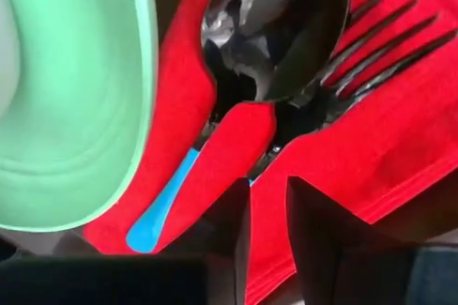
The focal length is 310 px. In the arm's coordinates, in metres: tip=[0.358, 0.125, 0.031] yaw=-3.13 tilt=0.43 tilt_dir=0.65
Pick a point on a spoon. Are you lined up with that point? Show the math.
Spoon: at (262, 37)
Where the gripper would land: (285, 149)
Offset right in the image ≈ -0.011 m
Offset up in the image ≈ 0.047 m
Image right, in the arm's axes = (cos(yaw), sin(yaw)) = (cos(-3.13), sin(-3.13)) = (-1.000, -0.012)
Image up, in the arm's axes = (-sin(yaw), cos(yaw)) = (0.012, -1.000)
Move = offset right × image right + offset up × image up = -0.011 × (-1.000, -0.012) + 0.047 × (0.012, -1.000) = (0.012, -0.047) m
Goal = tip + move = (0.358, 0.125) + (0.012, -0.047) = (0.370, 0.078) m
Length of the move = √(0.012² + (-0.047)²) = 0.049 m
Lined up (within 0.02 m)? 0.049 ≥ 0.02, so no
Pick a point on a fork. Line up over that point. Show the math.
Fork: at (334, 106)
Where the gripper would land: (285, 149)
Offset right in the image ≈ 0.016 m
Offset up in the image ≈ 0.023 m
Image right, in the arm's axes = (cos(yaw), sin(yaw)) = (cos(-3.13), sin(-3.13)) = (-1.000, -0.012)
Image up, in the arm's axes = (-sin(yaw), cos(yaw)) = (0.012, -1.000)
Move = offset right × image right + offset up × image up = 0.016 × (-1.000, -0.012) + 0.023 × (0.012, -1.000) = (-0.016, -0.023) m
Goal = tip + move = (0.358, 0.125) + (-0.016, -0.023) = (0.342, 0.102) m
Length of the move = √((-0.016)² + (-0.023)²) = 0.028 m
Already lined up (within 0.02 m)? 0.028 ≥ 0.02, so no
